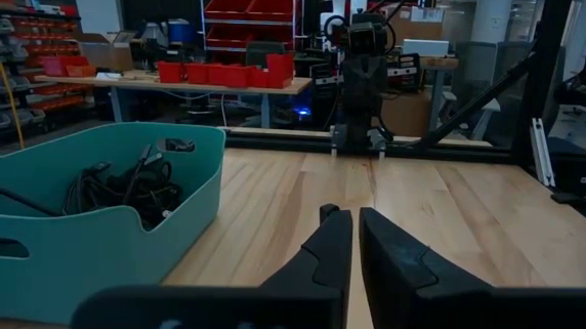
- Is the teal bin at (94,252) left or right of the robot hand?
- Left
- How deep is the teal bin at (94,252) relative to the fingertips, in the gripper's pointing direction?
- 12.5 cm
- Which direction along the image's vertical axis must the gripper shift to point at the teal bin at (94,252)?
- Down
